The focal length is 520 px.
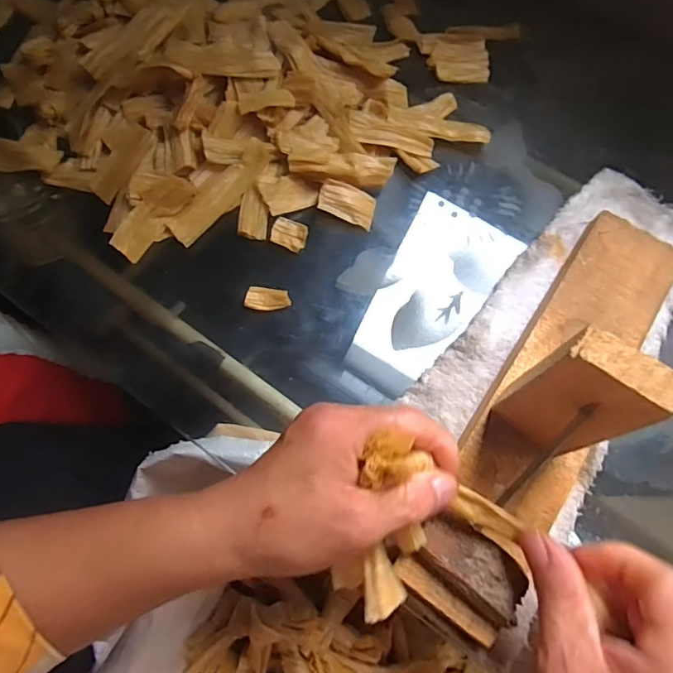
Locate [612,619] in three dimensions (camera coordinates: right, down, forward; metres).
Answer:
(0.120, 0.124, 0.263)

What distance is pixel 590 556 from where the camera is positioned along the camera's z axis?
0.267 meters

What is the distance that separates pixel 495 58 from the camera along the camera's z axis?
44.7 centimetres

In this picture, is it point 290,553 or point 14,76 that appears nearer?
point 290,553

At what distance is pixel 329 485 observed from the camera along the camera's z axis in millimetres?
241

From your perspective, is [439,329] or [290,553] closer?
[290,553]

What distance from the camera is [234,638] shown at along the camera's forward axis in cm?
34.4

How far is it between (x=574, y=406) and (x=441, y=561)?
0.102 metres

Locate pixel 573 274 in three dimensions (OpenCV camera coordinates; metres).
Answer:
(0.151, -0.042, 0.362)

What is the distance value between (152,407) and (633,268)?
517mm

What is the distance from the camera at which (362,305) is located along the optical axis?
1.189ft

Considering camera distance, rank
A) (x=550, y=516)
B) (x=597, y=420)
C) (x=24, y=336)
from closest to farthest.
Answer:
1. (x=597, y=420)
2. (x=550, y=516)
3. (x=24, y=336)

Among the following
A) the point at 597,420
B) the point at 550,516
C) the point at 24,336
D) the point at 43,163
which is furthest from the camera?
the point at 24,336

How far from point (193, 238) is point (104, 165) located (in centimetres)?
9.2

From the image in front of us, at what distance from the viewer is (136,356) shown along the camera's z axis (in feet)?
2.152

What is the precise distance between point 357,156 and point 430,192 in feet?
0.207

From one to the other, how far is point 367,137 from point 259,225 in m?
0.109

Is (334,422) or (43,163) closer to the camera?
(334,422)

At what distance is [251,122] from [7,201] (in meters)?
0.223

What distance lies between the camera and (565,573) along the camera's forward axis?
26.1 centimetres

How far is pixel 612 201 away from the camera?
40.7 cm

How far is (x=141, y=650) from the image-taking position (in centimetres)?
33.6

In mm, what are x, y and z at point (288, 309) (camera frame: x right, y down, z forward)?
(-34, -20, 354)
